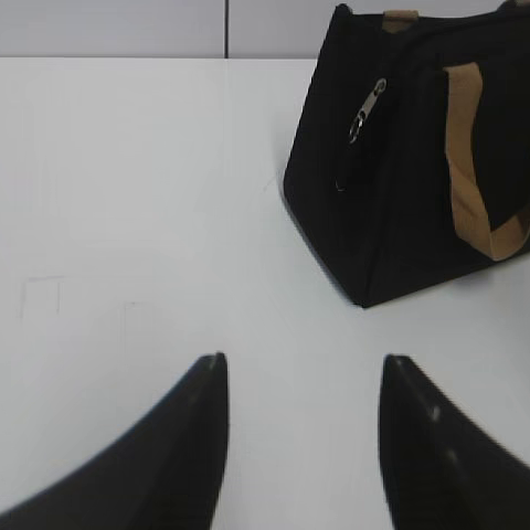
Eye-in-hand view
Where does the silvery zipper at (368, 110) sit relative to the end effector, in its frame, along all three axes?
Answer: 0.042 m right; 0.034 m up; 0.254 m forward.
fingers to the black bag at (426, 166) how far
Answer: Roughly 0.247 m.
